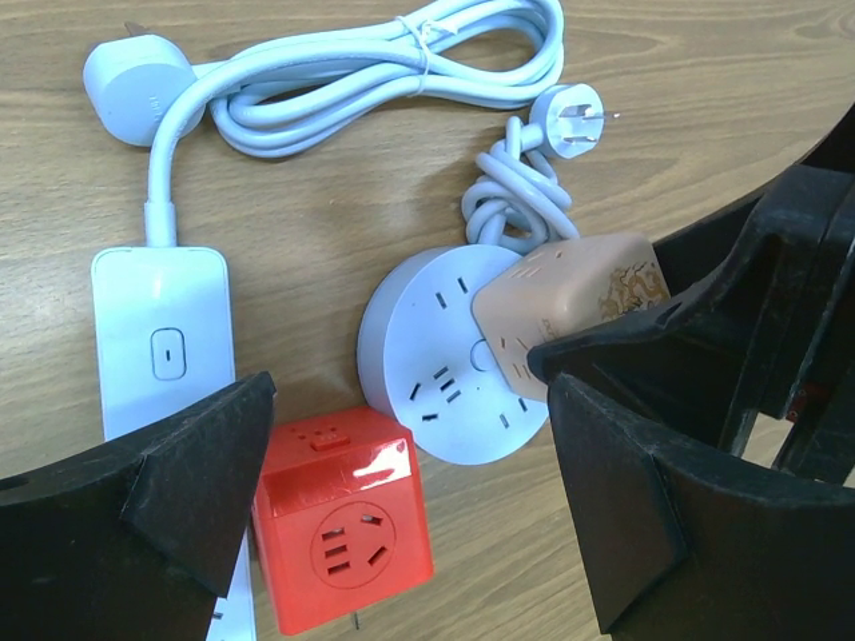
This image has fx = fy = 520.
<question>To fix the centring error on the white power strip, should the camera be rotated left or right?</question>
<answer>left</answer>
<question>Dragging the mouse pointer from the white power strip to the red cube socket in this image, which way would it move, right or left?</question>
<answer>right</answer>
<question>To drag a selection box from the center of the red cube socket to the center of the white power strip in top-origin pixel coordinates, would the y displacement be positive or negative?</question>
<answer>negative</answer>
